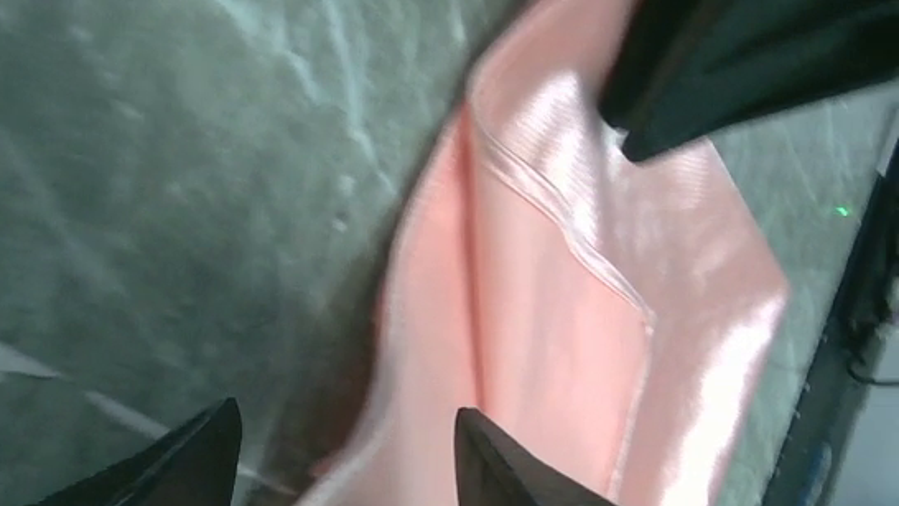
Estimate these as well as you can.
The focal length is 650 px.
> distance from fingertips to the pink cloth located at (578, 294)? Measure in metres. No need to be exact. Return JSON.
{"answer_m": 0.13}
